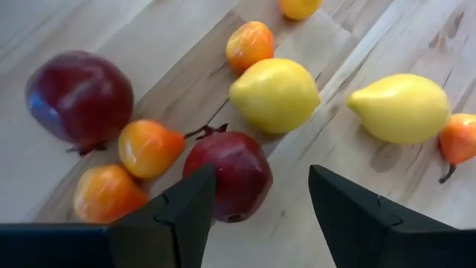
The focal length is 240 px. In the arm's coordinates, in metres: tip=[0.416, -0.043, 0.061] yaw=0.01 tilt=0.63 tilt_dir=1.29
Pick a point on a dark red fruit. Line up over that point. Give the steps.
Dark red fruit: pixel (231, 175)
Going straight down, the gripper lands at: (259, 178)
Gap right in the image ≈ -0.013 m
Gap up in the image ≈ 0.001 m
Image right, in the arm's axes = (cos(yaw), sin(yaw)) = (cos(0.01), sin(0.01)) = (1.000, 0.010)
Image up, in the arm's axes = (-sin(yaw), cos(yaw)) = (-0.010, 1.000)
Move = gap right · image right + gap up · image up = -0.013 · (1.000, 0.010) + 0.001 · (-0.010, 1.000) = (-0.013, 0.001) m
Goal = tip + move = (0.416, -0.043) + (-0.013, 0.001) = (0.403, -0.042) m
Distance to move = √((-0.013)² + 0.001²) = 0.013 m
Lined up before the move (within 0.02 m)? 0.013 < 0.02, so yes
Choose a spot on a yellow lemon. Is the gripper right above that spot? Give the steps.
Yellow lemon: pixel (274, 94)
Going straight down, the gripper lands at: (259, 178)
Gap right in the image ≈ 0.010 m
Gap up in the image ≈ 0.044 m
Image right, in the arm's axes = (cos(yaw), sin(yaw)) = (cos(0.01), sin(0.01)) = (1.000, 0.010)
Image up, in the arm's axes = (-sin(yaw), cos(yaw)) = (-0.010, 1.000)
Move = gap right · image right + gap up · image up = 0.010 · (1.000, 0.010) + 0.044 · (-0.010, 1.000) = (0.010, 0.044) m
Goal = tip + move = (0.416, -0.043) + (0.010, 0.044) = (0.426, 0.001) m
Distance to move = √(0.010² + 0.044²) = 0.045 m
Lined up (within 0.02 m)? 0.045 ≥ 0.02, so no
